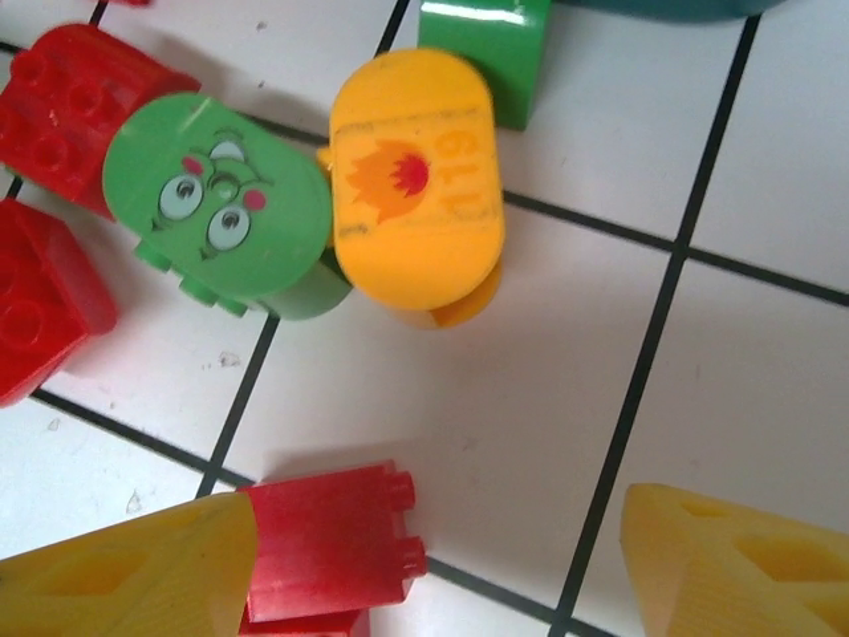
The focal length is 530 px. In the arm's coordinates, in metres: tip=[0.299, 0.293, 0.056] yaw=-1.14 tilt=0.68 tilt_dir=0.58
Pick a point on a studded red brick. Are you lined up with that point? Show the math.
Studded red brick: pixel (330, 538)
Where the gripper would land, going straight down: (455, 491)
Gap right in the picture ≈ -0.028 m
Gap up in the picture ≈ -0.009 m
Picture right, in the arm's axes = (cos(yaw), sin(yaw)) = (cos(-1.14), sin(-1.14)) = (0.418, -0.909)
Picture up, in the arm's axes = (-sin(yaw), cos(yaw)) = (0.909, 0.418)
Move = gap right × picture right + gap up × picture up = -0.028 × (0.418, -0.909) + (-0.009) × (0.909, 0.418) = (-0.020, 0.022) m
New position = tip + move = (0.299, 0.293) + (-0.020, 0.022) = (0.279, 0.315) m
Length of the move = √((-0.020)² + 0.022²) = 0.030 m
Lined up (within 0.02 m)? 0.030 ≥ 0.02, so no
